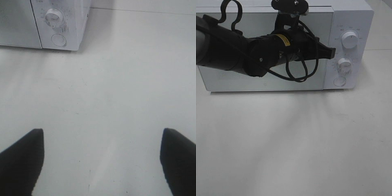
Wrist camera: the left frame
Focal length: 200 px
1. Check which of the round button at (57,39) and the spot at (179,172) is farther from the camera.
The round button at (57,39), I'd say.
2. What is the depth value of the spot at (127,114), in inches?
Roughly 16.5 inches.
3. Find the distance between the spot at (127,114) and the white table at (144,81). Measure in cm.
Approximately 10.4 centimeters.
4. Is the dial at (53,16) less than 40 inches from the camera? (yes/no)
yes
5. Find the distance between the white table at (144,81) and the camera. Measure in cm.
Around 47.7 centimeters.
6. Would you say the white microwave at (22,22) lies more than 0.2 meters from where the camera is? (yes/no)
yes
